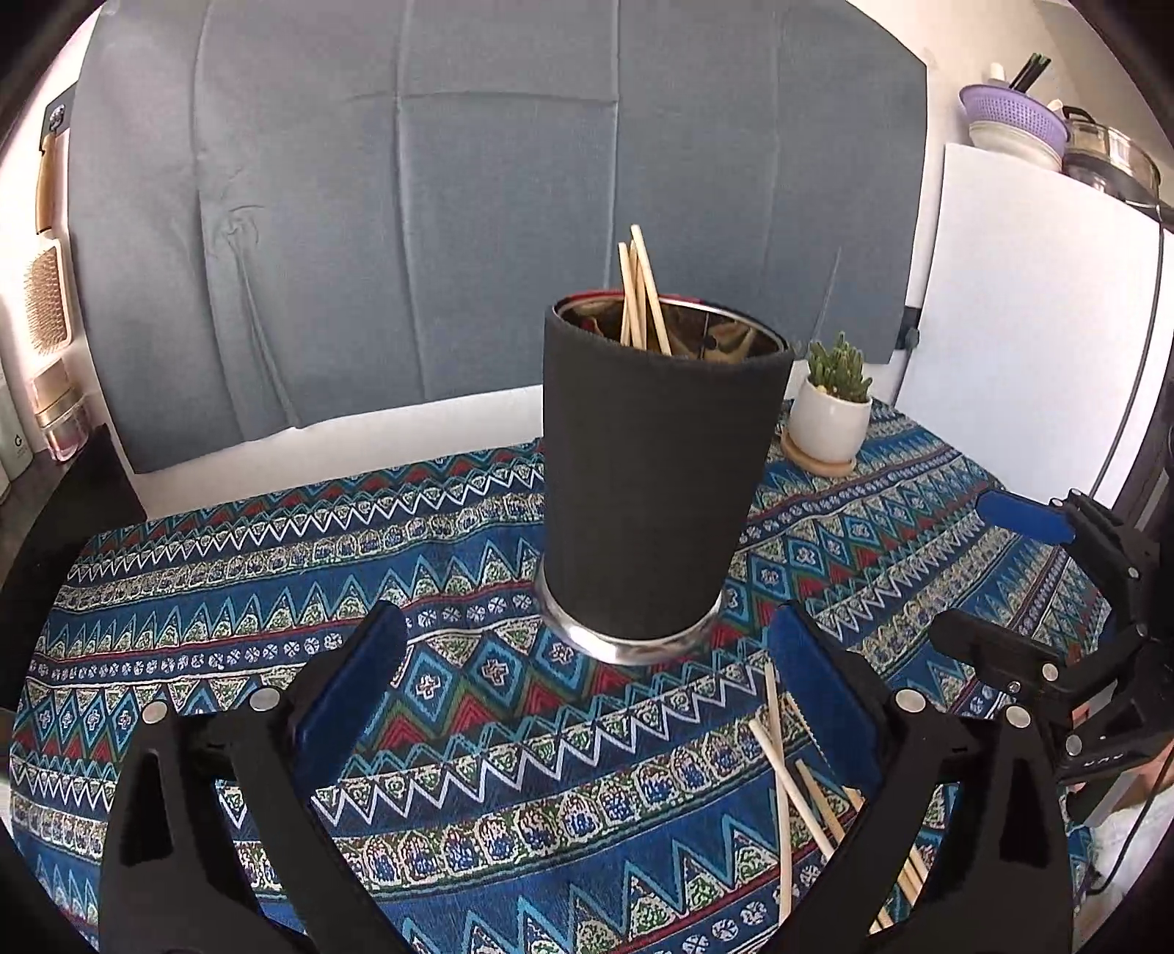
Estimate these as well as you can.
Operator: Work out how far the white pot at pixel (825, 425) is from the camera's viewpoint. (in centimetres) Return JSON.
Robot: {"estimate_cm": 36.7}
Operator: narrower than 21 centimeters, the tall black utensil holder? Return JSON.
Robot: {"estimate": true}
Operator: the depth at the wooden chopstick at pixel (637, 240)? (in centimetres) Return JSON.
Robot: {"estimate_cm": 20.8}
